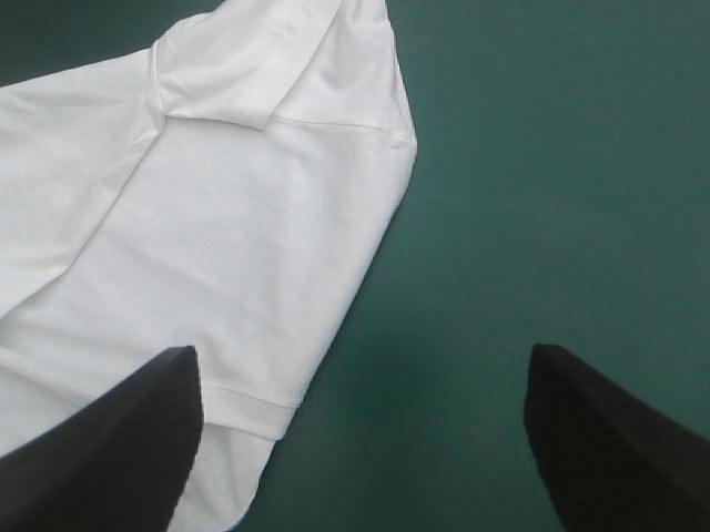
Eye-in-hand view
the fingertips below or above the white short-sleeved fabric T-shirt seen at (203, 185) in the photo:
below
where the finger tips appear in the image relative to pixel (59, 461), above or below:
above
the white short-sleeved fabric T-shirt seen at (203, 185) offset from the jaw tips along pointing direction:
23.6 centimeters
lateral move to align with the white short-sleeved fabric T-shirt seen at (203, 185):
9.8 centimeters to the left
